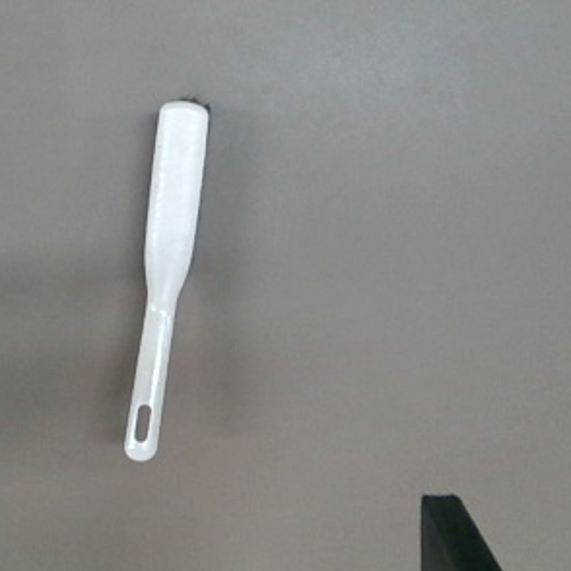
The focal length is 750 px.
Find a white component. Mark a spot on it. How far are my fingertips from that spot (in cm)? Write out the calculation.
Where the fingertips would meet: at (200, 509), depth ≈ 16.4 cm
White component: at (181, 117), depth ≈ 57.8 cm
Forward = object depth − fingertip depth = 57.8 − 16.4 = 41.4 cm
Right of the fingertips ≈ -4.1 cm
Down from the fingertips ≈ -15.1 cm
Total distance = √(forward² + right² + down²) = √(41.4² + (-4.1)² + (-15.1)²) = 44.3 cm
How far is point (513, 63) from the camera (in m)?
0.62
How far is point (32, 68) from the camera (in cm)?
61.4
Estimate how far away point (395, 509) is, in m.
0.67
